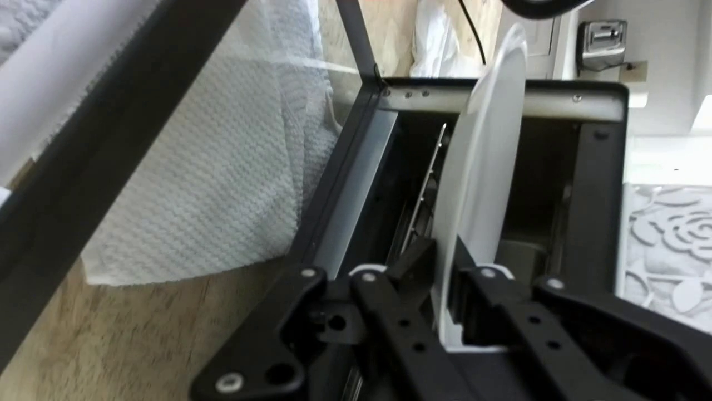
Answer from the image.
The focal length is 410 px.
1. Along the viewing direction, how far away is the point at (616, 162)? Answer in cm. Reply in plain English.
Estimated at 25.5 cm.
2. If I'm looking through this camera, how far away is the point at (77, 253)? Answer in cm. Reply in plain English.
Around 13.2 cm.
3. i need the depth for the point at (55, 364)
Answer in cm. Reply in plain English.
The depth is 17.8 cm.
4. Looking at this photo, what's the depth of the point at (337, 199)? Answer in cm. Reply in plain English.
Depth: 30.1 cm.
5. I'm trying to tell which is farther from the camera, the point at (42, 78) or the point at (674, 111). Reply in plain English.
Probably the point at (674, 111).
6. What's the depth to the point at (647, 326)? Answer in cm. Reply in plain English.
Depth: 10.1 cm.
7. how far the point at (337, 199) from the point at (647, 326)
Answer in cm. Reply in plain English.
My estimate is 22.1 cm.
